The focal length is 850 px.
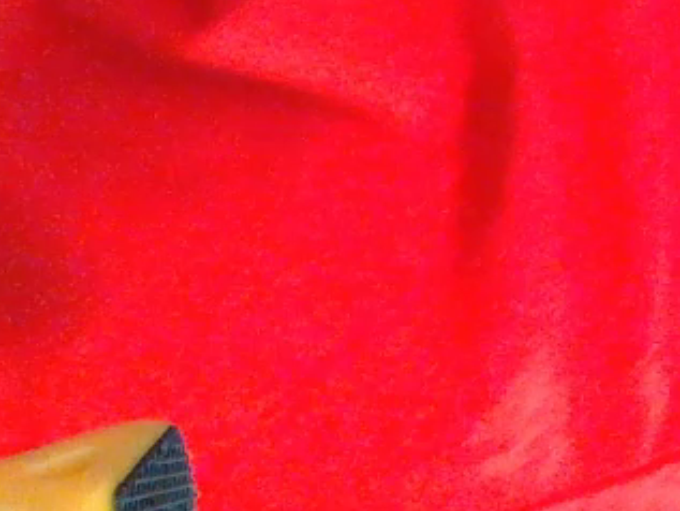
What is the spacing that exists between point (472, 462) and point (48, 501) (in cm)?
9.0

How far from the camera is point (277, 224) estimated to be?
0.13 meters

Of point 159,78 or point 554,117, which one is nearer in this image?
point 159,78

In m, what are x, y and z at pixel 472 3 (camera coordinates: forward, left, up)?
(0.132, -0.021, 0.041)

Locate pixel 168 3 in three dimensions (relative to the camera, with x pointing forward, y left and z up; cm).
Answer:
(11.3, 2.3, 3.4)

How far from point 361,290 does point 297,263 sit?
0.01 m

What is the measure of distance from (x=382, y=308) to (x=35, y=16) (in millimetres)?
67

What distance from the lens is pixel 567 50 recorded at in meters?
0.14

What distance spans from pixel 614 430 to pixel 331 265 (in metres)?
0.07

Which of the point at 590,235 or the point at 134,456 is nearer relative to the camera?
the point at 134,456

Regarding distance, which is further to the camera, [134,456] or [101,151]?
[101,151]

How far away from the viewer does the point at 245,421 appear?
0.14 meters

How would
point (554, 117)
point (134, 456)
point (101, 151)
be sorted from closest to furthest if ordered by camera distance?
point (134, 456) → point (101, 151) → point (554, 117)

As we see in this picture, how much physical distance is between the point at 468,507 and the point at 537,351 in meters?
0.03

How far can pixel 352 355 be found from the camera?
0.14m

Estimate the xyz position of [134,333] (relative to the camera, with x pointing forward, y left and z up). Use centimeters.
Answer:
(12.5, 2.9, -1.1)

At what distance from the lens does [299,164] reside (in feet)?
0.42

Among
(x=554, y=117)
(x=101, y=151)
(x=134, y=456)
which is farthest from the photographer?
(x=554, y=117)

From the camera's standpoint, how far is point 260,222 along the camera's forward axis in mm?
128

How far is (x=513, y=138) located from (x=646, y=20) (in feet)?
0.12

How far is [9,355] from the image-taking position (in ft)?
0.39

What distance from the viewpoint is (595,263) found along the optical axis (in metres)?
0.15

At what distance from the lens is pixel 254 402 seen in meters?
0.14
